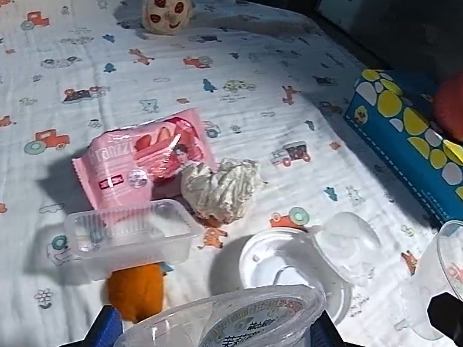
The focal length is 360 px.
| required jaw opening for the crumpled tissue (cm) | 6 |
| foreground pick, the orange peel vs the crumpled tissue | orange peel |
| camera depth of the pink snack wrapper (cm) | 30 |
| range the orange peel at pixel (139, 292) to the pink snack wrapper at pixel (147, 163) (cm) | 12 |
